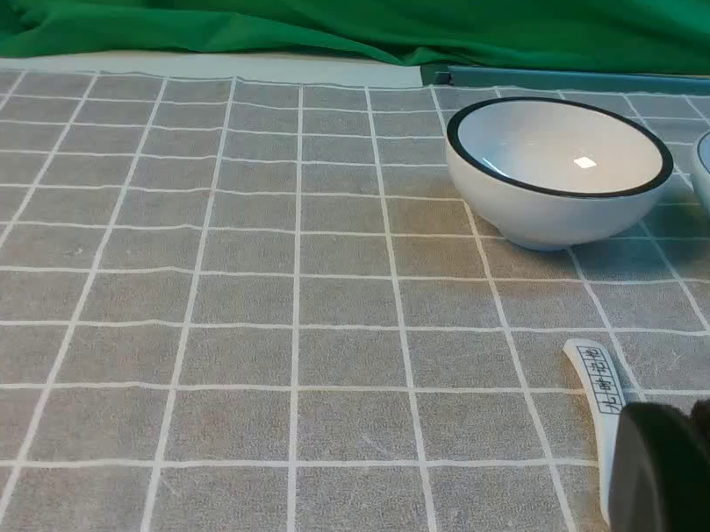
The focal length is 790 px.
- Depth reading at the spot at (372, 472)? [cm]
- 28.8 centimeters from the camera.
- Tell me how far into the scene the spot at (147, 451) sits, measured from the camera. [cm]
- It's roughly 29.1 centimeters from the lens.
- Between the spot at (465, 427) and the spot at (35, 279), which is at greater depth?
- I'd go with the spot at (35, 279).
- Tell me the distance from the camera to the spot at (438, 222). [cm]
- About 43.2 centimeters.
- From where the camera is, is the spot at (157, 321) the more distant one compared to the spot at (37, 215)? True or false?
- False.
